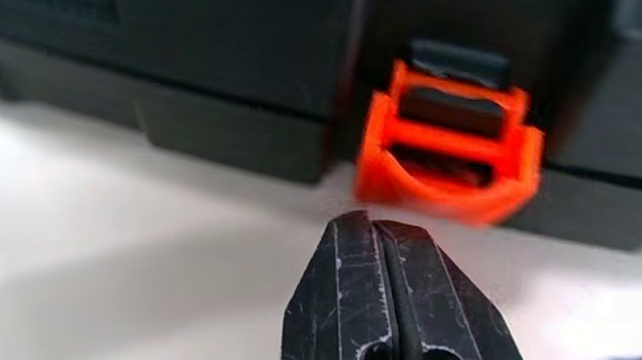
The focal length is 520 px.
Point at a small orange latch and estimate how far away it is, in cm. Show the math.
Position in the image: (475, 179)
Endpoints: (366, 127), (539, 167)
Size in pixels = √((539 - 366)² + (167 - 127)²) = 178 px
True size ≈ 3.0 cm
Depth = focal length × true size / size in pixels = 520 × 3.0 / 178 = 8.8 cm
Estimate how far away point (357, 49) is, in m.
0.088
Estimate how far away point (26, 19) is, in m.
0.093
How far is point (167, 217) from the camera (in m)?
0.109
